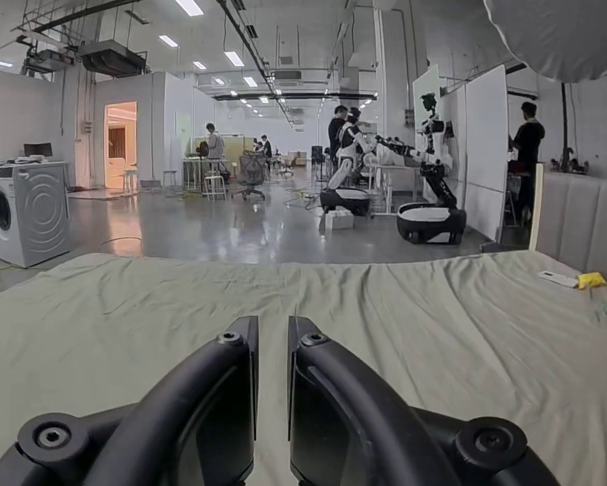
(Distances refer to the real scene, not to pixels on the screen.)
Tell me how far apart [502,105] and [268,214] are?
337.1 cm

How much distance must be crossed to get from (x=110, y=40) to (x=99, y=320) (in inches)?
274.17

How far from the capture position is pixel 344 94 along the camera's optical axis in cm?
679.5

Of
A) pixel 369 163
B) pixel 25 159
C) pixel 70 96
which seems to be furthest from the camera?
pixel 70 96

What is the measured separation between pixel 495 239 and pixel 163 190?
6.366 meters

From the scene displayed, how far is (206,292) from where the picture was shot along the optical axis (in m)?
0.833

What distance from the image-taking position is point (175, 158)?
6655 millimetres

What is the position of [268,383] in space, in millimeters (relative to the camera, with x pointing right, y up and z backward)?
(-57, -254, -497)

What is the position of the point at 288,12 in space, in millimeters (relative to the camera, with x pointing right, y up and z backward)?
(-242, 5696, -5829)

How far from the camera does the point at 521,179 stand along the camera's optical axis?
137.98 inches

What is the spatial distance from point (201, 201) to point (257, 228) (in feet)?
7.209

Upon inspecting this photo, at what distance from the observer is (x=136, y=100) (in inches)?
233.82

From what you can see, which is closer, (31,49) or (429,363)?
(429,363)

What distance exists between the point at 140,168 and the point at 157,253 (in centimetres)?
491.3

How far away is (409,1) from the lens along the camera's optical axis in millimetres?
4763

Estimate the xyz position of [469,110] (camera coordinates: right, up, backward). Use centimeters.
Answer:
(204.3, 148.9, -296.3)

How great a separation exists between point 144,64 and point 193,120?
2062mm

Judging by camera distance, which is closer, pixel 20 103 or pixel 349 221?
pixel 349 221

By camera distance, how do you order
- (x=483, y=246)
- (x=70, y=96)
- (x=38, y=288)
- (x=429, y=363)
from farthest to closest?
(x=70, y=96)
(x=483, y=246)
(x=38, y=288)
(x=429, y=363)

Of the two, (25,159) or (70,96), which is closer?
(25,159)

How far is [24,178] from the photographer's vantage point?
60.25 inches

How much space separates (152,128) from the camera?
6.146 meters

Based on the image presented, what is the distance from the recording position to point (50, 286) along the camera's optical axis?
2.332 ft
